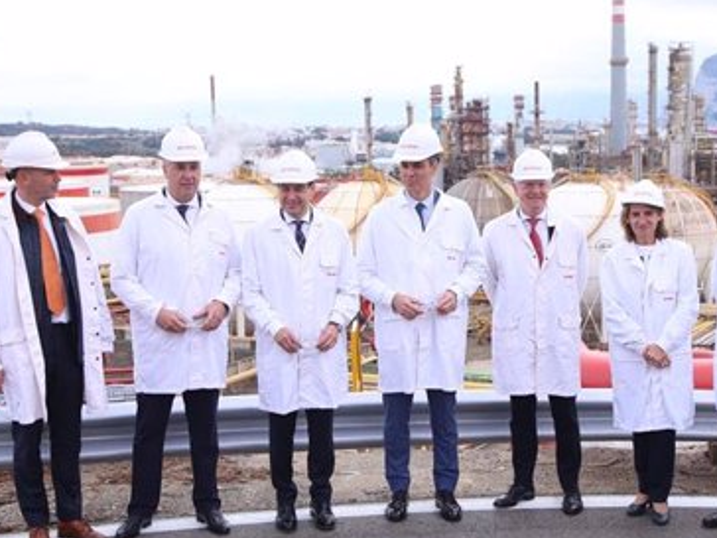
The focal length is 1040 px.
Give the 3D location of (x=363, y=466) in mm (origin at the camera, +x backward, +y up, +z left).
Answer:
(-5873, -1115, -31)

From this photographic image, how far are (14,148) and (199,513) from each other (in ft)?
6.12

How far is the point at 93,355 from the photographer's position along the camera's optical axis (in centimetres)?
487

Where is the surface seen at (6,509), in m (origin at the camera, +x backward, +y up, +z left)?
(-5.17, -1.17, 1.70)

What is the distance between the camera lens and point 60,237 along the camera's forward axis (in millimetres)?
4903

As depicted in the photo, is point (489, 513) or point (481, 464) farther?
point (481, 464)

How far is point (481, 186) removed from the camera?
108 feet

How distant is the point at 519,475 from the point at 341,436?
0.92 m

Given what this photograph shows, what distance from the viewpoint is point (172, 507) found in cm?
514

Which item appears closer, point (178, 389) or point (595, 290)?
point (178, 389)

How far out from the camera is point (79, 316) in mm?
4879

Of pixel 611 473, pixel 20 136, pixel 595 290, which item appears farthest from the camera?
pixel 595 290

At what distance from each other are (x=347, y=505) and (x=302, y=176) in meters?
1.63

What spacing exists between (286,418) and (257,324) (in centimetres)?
48

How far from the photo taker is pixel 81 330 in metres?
4.86

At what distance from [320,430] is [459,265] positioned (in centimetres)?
108

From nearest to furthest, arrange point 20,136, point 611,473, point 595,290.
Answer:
point 20,136 → point 611,473 → point 595,290

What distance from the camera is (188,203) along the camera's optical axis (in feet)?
16.8

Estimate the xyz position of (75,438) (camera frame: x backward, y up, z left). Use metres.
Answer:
(-4.84, -0.78, 1.29)

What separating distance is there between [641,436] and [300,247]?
6.31 ft

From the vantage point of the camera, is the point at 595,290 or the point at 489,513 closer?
the point at 489,513

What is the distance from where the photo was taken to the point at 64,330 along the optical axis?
4828 millimetres

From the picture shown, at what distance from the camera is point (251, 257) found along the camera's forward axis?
16.9 feet
